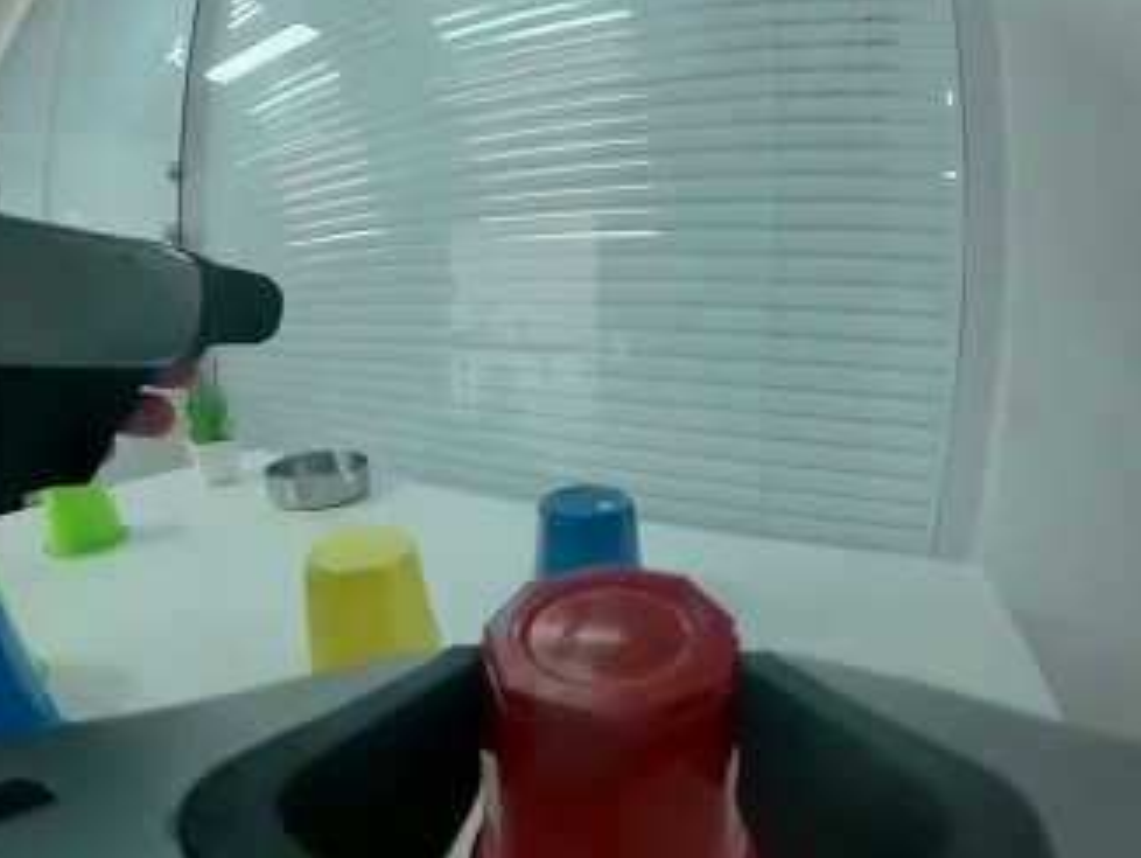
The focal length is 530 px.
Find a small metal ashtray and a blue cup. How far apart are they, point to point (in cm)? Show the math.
Small metal ashtray: at (337, 485), depth ≈ 44.2 cm
Blue cup: at (586, 527), depth ≈ 24.3 cm
Gap in the image plane ≈ 23.0 cm
Depth gap = 44.2 - 24.3 = 19.9 cm
Distance = √(gap in the image plane² + depth gap²) = √(23.0² + 19.9²) = 30.4 cm
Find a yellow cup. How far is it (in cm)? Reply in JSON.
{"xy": [362, 579], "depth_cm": 18.3}
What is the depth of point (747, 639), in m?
0.266
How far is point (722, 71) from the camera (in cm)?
40.5
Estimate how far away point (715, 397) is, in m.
0.455
